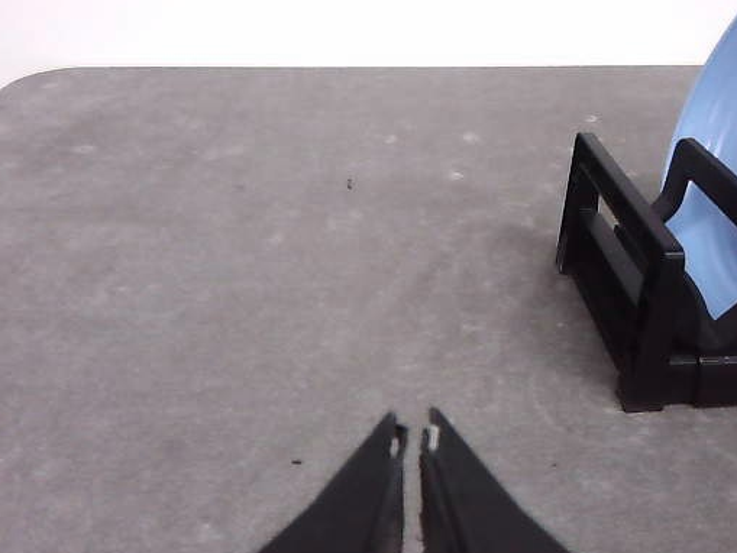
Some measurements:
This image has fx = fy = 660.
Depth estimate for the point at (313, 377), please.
roughly 30.3 cm
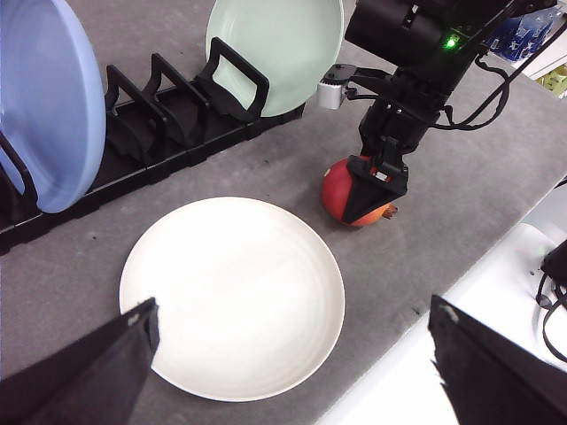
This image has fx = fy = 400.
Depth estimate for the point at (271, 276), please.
roughly 40.9 cm
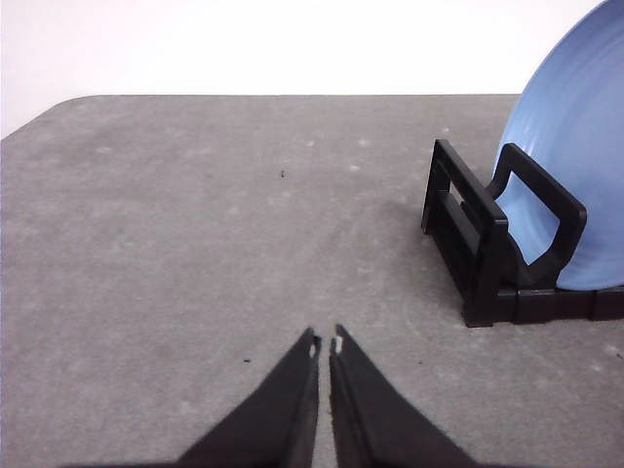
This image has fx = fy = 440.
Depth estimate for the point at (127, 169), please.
roughly 47.5 cm
